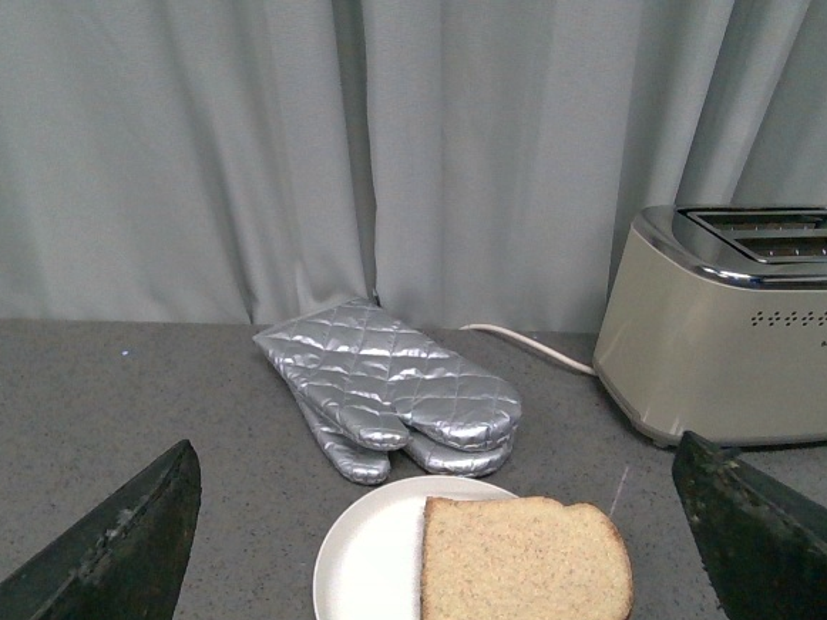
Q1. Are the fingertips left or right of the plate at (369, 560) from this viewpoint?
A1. right

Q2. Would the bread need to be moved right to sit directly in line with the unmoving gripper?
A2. No

